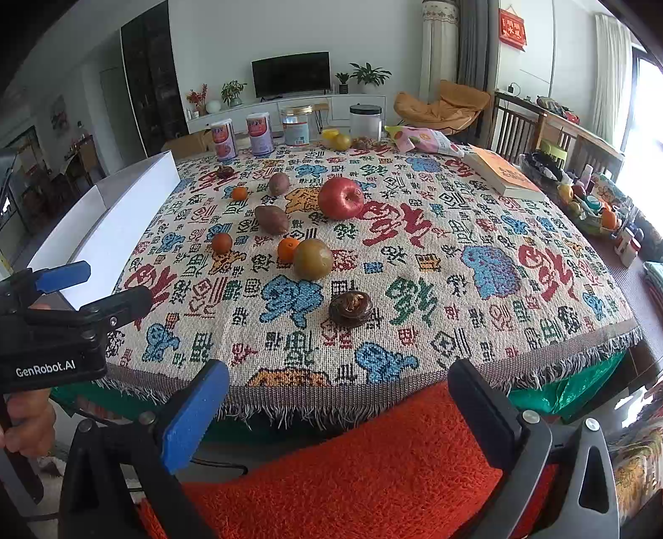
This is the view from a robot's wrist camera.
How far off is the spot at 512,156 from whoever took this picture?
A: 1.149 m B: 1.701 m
B
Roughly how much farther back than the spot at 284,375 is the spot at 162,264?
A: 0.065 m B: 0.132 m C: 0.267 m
B
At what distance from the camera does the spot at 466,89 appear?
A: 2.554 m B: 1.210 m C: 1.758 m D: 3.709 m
C
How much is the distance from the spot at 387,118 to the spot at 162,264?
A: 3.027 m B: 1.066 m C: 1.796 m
A
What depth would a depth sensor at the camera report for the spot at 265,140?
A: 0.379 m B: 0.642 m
B
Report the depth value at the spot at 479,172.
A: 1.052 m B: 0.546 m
B
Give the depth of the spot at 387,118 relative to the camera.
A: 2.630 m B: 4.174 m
A
